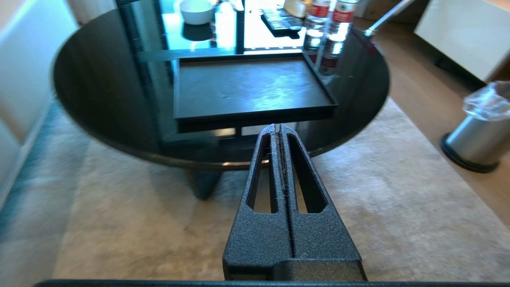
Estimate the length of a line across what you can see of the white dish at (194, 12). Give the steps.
Real size ~ 9.8 cm
Opposite edges: (181, 12), (211, 12)
Size in the image = 211 - 181 = 30 px
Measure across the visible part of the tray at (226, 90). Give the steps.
Real size ~ 36.0 cm
Opposite edges: (174, 95), (321, 82)
Size in the image = sqrt((321 - 174)**2 + (95 - 82)**2) = 148 px
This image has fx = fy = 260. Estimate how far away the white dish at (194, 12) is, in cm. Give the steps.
Depth = focal length * real size / size in the image = 260 * 9.8 / 30 = 84.9 cm
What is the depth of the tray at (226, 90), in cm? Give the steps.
Depth = focal length * real size / size in the image = 260 * 36.0 / 148 = 63.2 cm
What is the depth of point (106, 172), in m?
0.98
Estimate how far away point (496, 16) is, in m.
1.26
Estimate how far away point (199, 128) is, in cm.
53.4
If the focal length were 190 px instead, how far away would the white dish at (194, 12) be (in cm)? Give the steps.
Depth = focal length * real size / size in the image = 190 * 9.8 / 30 = 62.1 cm
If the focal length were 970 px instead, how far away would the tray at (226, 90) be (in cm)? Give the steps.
Depth = focal length * real size / size in the image = 970 * 36.0 / 148 = 235.9 cm
